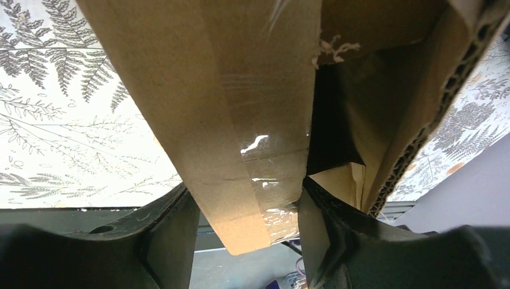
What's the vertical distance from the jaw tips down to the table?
~98 mm
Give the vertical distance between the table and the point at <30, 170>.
~0 mm
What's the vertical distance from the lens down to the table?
~179 mm
